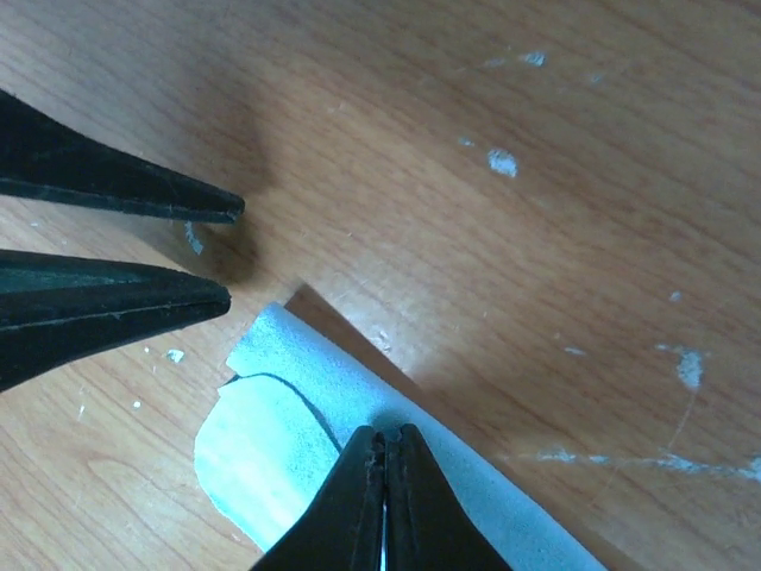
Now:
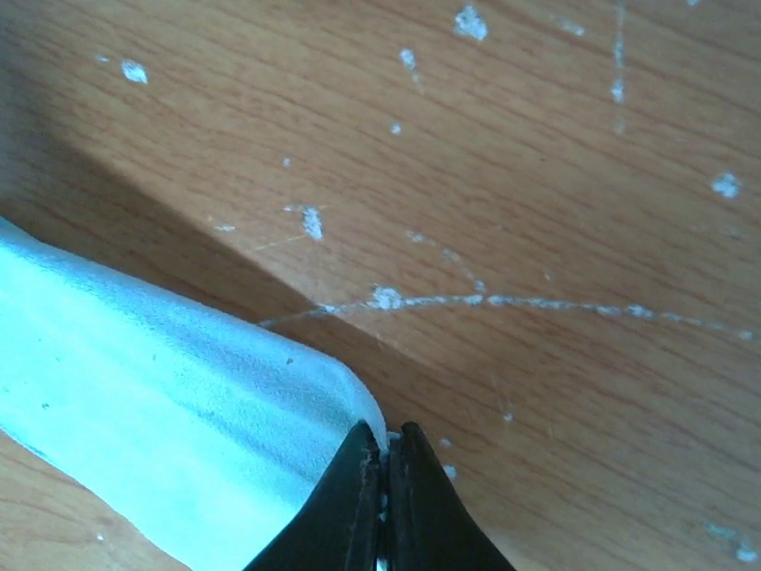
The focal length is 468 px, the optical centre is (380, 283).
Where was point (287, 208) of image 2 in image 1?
[660, 346]
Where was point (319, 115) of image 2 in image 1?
[735, 253]
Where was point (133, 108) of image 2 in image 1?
[491, 201]
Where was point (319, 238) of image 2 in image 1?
[693, 386]
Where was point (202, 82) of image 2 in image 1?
[587, 188]
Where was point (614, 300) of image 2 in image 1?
out of view
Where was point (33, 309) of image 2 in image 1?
[326, 386]
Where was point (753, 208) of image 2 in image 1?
out of view
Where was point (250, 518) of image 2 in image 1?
out of view
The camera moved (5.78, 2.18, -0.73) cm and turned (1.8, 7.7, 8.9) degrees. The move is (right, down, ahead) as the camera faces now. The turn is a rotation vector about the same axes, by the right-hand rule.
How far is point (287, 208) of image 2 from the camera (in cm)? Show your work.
Same point in image 1: (660, 346)
Lens distortion: small
Corrected for the turn = (660, 346) rotated by (-1.8, -7.7, -8.9) degrees = (588, 320)
Parallax in x = 588 − 287 = 301 px
Pixels from centre = 588 − 380 = 208 px
Depth = (focal length × move right − pixels from centre × move ahead) ÷ parallax = (468 × 5.78 − 208 × (-0.73)) ÷ 301 = (2705.04 − (-151.84)) ÷ 301 = 2856.88 ÷ 301 = 9.5 cm
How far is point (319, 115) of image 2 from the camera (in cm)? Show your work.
Same point in image 1: (735, 253)
Lens distortion: small
Corrected for the turn = (735, 253) rotated by (-1.8, -7.7, -8.9) degrees = (637, 224)
Parallax in x = 637 − 319 = 318 px
Pixels from centre = 637 − 380 = 257 px
Depth = (focal length × move right − pixels from centre × move ahead) ÷ parallax = (468 × 5.78 − 257 × (-0.73)) ÷ 318 = (2705.04 − (-187.61)) ÷ 318 = 2892.65 ÷ 318 = 9.1 cm
